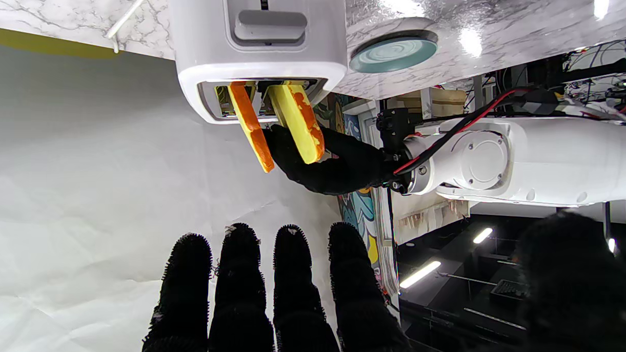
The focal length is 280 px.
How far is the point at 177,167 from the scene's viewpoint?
69.4cm

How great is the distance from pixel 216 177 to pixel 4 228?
0.42 m

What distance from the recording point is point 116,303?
22.79 inches

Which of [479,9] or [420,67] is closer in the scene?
[479,9]

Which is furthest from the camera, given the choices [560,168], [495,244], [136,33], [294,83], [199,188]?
[495,244]

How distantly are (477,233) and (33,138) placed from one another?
6.42 metres

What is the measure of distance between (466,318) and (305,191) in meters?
3.35

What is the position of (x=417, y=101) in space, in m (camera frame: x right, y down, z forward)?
(1.147, -0.817, 3.129)

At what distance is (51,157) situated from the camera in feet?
1.73

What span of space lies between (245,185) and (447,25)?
2.048 ft

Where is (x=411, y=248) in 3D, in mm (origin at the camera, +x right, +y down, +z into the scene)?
(1768, 1304, 5102)

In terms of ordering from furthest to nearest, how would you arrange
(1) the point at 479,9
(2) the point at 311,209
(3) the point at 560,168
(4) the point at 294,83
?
(2) the point at 311,209 → (1) the point at 479,9 → (3) the point at 560,168 → (4) the point at 294,83

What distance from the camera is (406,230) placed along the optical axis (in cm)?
286.2

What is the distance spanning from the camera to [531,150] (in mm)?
351

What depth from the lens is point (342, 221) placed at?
1.21 m

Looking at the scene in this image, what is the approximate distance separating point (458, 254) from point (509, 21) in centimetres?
533.3

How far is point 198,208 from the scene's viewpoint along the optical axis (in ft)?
2.37

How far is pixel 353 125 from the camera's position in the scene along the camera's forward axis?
1.42 metres

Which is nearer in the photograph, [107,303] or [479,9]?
[479,9]

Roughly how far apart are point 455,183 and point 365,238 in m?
1.06

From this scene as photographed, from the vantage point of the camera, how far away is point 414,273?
450.2cm

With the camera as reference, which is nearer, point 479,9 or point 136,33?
point 136,33

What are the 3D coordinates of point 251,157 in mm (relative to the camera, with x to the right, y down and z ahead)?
(-189, -56, 852)
